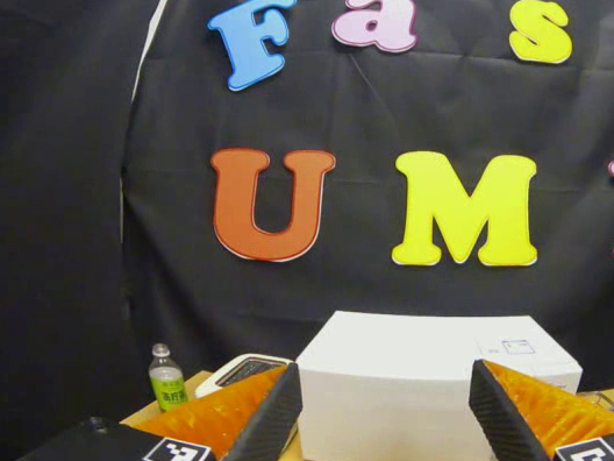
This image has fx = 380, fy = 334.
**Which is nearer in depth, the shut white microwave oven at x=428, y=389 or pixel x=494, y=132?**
The shut white microwave oven at x=428, y=389

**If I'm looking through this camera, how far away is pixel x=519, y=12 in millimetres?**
Approximately 739 mm

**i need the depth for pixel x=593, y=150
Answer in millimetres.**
Approximately 703 mm

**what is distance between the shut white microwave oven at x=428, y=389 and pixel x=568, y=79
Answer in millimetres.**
Approximately 913 mm

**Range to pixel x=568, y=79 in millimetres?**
Approximately 720 mm

